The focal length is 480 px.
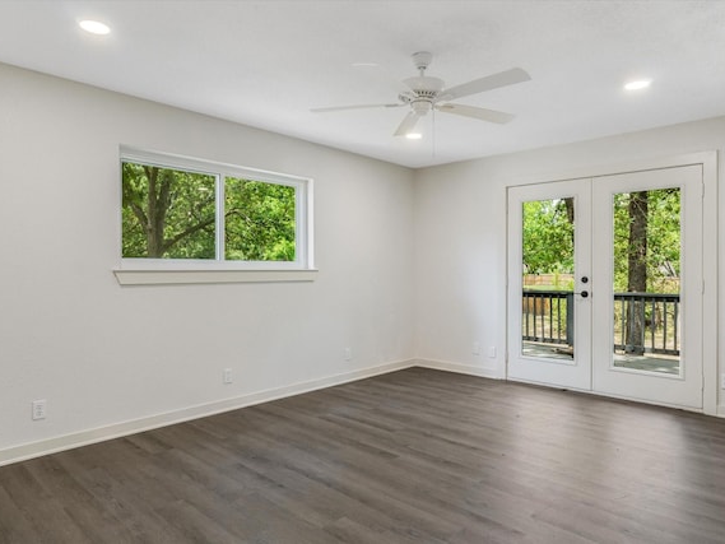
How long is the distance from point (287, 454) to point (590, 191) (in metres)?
3.66

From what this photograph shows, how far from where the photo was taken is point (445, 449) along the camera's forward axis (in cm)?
318

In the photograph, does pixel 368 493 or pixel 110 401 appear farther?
pixel 110 401

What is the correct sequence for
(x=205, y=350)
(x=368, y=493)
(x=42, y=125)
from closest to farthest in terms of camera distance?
(x=368, y=493) < (x=42, y=125) < (x=205, y=350)

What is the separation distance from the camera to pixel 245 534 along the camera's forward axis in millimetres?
2172

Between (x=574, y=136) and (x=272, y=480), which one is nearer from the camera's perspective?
(x=272, y=480)

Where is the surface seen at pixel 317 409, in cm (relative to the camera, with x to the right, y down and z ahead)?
(-38, 118, 412)

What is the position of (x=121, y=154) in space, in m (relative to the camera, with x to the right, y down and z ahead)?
(-1.80, -0.87, 3.61)

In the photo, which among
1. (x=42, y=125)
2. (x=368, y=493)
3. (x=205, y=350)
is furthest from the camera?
(x=205, y=350)

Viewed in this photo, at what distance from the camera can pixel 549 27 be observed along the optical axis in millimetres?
2490

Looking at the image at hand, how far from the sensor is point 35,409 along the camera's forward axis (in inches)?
122

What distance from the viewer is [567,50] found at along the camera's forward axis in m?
2.74

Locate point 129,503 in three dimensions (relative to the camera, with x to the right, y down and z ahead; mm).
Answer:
(-1189, 1182, 2465)

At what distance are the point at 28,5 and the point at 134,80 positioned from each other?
92 centimetres

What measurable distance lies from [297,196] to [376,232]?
3.70 ft

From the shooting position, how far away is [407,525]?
222cm

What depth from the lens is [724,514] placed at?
2301mm

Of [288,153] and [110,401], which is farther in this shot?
[288,153]

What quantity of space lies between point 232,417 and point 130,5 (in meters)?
2.93

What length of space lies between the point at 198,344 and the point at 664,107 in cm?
413

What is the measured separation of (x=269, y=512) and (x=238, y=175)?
294 centimetres

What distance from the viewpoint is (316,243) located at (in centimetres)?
487

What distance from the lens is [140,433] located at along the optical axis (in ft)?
11.5
